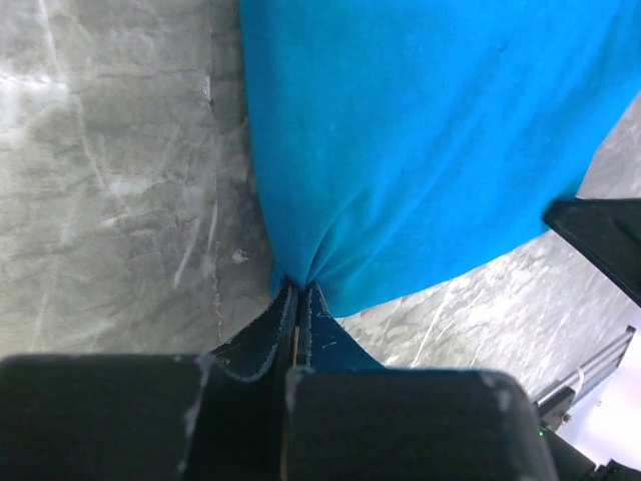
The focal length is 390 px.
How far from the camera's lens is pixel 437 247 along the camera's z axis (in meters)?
0.19

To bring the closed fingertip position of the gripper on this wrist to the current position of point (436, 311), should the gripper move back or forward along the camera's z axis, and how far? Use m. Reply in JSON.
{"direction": "forward", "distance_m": 0.078}

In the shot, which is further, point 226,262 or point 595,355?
point 595,355

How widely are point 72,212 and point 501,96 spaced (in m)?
0.17

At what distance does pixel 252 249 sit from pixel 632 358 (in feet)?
2.30

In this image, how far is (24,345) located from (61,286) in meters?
0.02

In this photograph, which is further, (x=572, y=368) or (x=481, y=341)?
(x=572, y=368)

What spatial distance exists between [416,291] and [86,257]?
148 mm

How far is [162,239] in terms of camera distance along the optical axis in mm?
119

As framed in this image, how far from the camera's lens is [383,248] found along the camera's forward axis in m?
0.16

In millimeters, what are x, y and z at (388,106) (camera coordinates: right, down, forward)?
(24, -48, 137)

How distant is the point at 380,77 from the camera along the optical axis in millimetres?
132

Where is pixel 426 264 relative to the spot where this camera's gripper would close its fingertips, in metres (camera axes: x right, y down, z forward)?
(0.058, -0.008, 0.040)

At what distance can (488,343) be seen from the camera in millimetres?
290

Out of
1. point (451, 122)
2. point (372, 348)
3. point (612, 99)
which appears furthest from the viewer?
point (612, 99)

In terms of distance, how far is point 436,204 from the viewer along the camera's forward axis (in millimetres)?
175

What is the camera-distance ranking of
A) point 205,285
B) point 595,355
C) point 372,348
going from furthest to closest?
1. point 595,355
2. point 372,348
3. point 205,285

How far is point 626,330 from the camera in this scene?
1.812ft

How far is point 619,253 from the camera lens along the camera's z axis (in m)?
0.21

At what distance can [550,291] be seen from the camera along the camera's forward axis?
0.32 meters

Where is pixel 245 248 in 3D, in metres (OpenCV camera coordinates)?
(-0.026, 0.002, 0.137)

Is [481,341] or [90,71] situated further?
[481,341]

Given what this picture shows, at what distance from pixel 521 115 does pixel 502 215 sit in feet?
0.17

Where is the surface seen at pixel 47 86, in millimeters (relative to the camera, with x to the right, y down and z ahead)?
(-62, -36, 89)

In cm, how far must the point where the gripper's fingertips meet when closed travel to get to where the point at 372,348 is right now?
7.5

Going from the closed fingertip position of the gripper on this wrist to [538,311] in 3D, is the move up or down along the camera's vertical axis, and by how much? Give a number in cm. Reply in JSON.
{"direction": "down", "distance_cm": 3.9}

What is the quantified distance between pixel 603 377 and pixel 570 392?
0.15 m
